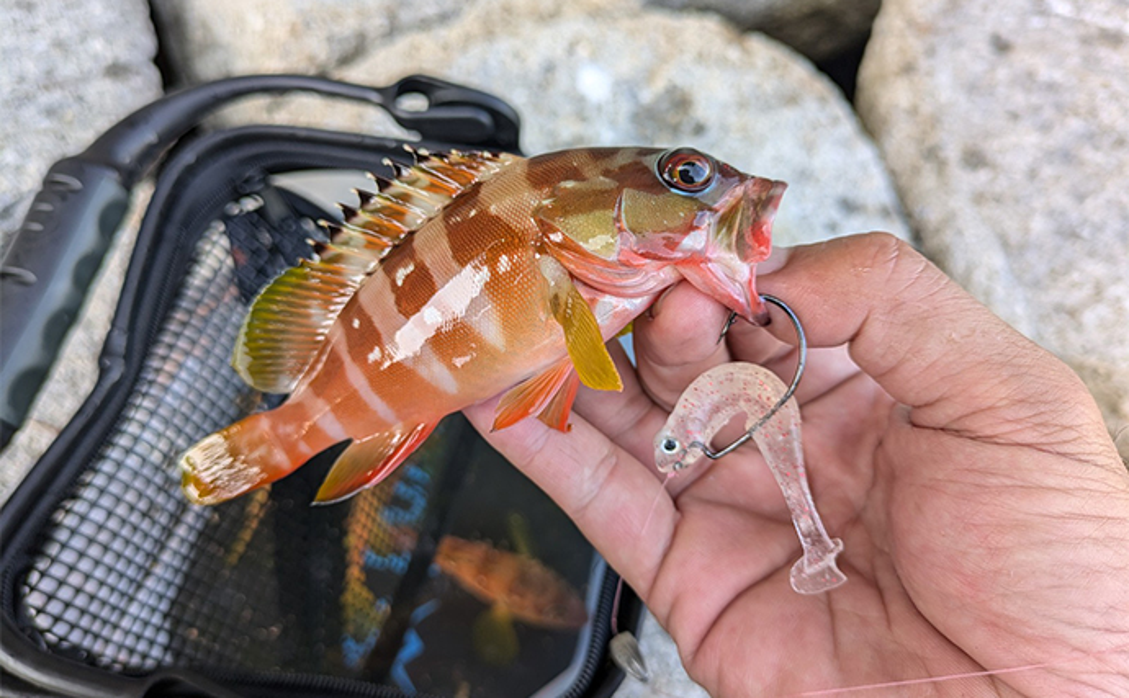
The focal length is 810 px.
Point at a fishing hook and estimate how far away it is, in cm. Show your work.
Pixel: (782, 398)
Opposite edges: (715, 460), (794, 313)
Size in the image = √((794 − 715)² + (460 − 313)²) = 167 px
Real size ≈ 3.3 cm
Distance from the camera = focal length × real size / size in the image = 810 × 3.3 / 167 = 16.0 cm
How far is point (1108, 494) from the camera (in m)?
0.147
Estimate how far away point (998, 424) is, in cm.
15.4
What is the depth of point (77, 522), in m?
0.176
